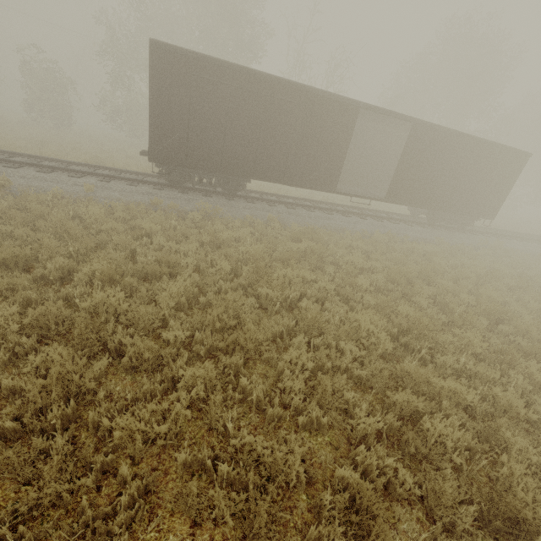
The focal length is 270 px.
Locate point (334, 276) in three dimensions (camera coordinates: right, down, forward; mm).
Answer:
(2048, 203, 8680)

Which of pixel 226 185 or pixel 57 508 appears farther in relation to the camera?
pixel 226 185

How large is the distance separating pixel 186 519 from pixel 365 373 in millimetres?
3251

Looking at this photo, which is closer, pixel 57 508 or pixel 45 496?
pixel 45 496

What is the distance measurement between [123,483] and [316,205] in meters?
12.8

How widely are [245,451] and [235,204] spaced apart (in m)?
10.1

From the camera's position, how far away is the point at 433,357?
5930mm

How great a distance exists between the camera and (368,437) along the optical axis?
3.62m

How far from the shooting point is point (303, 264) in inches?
334

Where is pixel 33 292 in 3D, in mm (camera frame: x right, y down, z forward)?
(-4023, 366, 4590)

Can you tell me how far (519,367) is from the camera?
5500mm

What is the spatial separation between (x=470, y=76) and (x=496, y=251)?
19.2 m

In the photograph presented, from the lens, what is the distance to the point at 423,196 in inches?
544

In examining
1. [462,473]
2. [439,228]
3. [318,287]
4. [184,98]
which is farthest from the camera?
[439,228]

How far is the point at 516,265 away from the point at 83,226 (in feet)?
58.1

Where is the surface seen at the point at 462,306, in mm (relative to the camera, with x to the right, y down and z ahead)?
(5404, 1010, 7602)

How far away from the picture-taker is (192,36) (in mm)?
22750

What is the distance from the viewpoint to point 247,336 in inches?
177

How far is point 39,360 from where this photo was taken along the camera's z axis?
3.44 m

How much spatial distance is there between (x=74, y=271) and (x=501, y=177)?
63.8ft

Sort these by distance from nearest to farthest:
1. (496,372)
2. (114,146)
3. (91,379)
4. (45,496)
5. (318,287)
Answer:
(45,496) < (91,379) < (496,372) < (318,287) < (114,146)

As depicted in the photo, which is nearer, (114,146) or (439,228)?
(439,228)

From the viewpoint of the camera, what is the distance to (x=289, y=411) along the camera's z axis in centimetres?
403
